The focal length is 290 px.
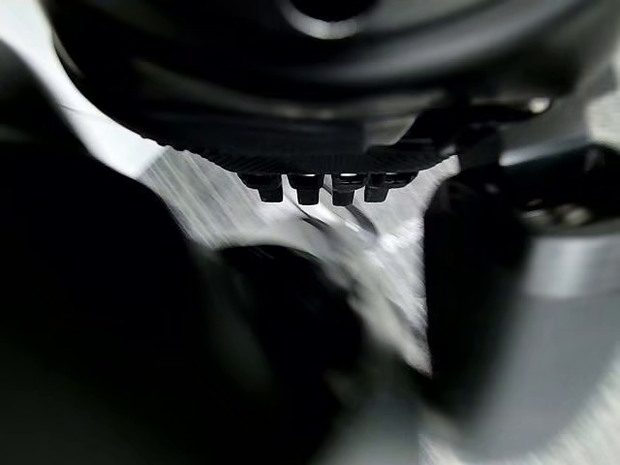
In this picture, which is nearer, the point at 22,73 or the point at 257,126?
the point at 257,126

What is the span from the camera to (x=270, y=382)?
3.49 inches

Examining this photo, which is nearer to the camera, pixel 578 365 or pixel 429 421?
pixel 578 365

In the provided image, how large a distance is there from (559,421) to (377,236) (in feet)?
1.965

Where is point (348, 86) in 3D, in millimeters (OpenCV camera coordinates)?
(4, -23, 41)

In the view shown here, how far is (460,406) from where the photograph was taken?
63 millimetres

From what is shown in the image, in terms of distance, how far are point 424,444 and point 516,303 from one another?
51 millimetres

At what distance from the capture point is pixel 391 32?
0.118ft

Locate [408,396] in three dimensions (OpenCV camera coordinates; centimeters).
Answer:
(2.4, 4.1, 8.1)

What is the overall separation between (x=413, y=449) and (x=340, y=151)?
8.9 centimetres

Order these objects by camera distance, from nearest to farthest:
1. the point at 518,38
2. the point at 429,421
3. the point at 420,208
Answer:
the point at 518,38 < the point at 429,421 < the point at 420,208

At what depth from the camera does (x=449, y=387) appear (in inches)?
3.46

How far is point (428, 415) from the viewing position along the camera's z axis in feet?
0.293

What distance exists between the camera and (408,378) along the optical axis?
83mm

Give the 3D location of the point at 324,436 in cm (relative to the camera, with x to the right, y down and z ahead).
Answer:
(0.1, 5.6, 8.6)

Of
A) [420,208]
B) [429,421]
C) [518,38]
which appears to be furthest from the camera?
[420,208]

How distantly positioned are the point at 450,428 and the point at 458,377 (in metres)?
0.045

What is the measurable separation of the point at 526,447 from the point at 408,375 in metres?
0.030

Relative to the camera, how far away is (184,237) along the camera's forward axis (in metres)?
0.097

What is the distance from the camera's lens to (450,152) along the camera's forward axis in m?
0.054

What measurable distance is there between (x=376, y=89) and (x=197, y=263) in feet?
0.251

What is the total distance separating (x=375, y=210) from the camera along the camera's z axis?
634 mm

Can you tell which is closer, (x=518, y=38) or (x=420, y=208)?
(x=518, y=38)
